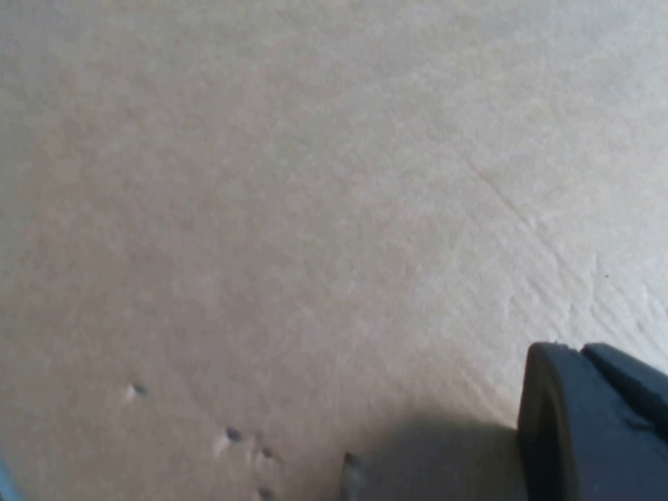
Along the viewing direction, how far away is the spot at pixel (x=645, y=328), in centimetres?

14.0

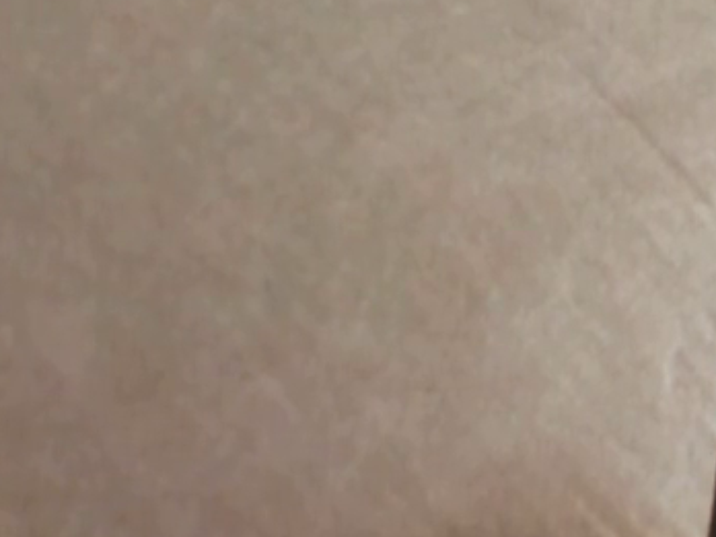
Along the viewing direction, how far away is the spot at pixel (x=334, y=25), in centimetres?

14.6

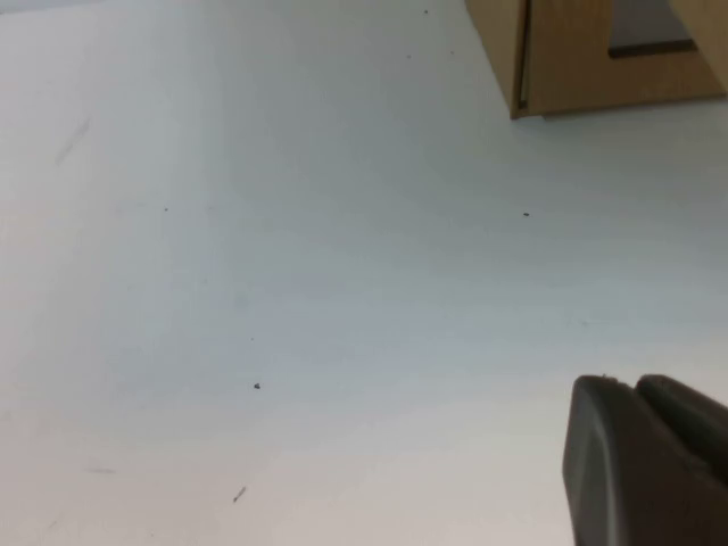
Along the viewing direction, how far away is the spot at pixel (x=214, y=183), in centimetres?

43.8

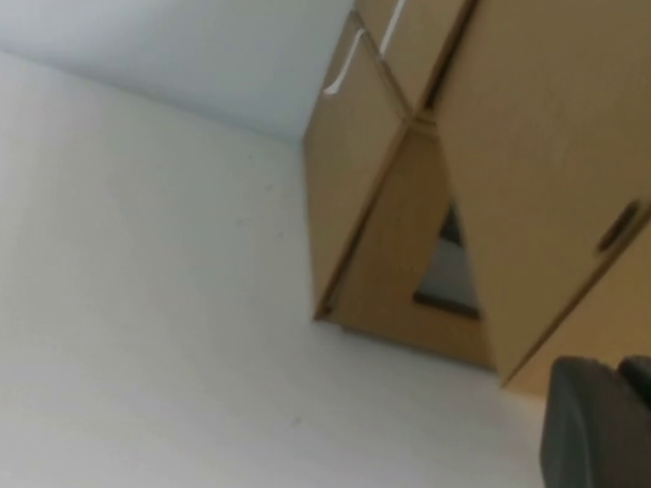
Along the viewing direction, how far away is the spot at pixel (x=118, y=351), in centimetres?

40.7

